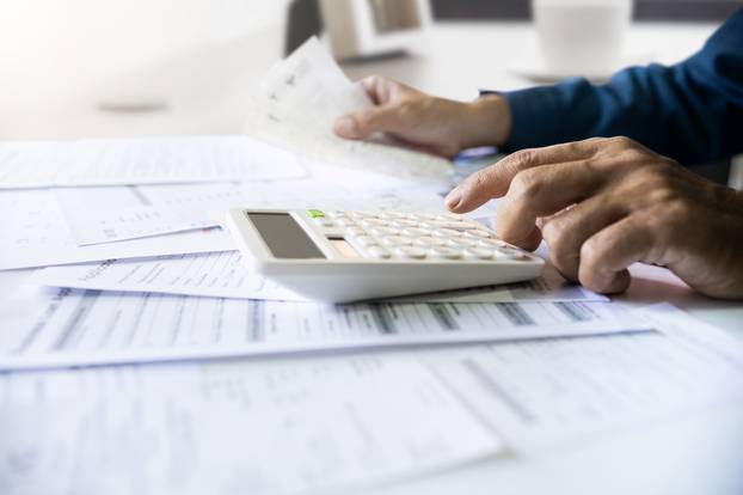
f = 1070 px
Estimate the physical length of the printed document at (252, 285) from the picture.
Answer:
about 27.3 cm
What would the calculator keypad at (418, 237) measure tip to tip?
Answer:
about 10.6 cm
